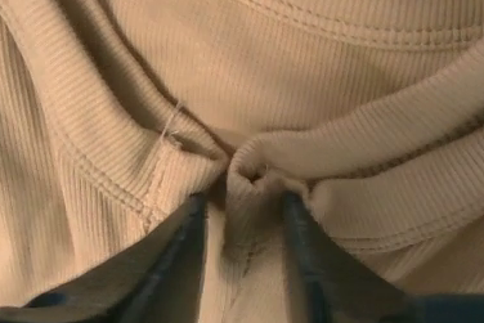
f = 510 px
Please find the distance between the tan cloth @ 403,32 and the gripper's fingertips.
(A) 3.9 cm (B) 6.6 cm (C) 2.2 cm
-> (B) 6.6 cm
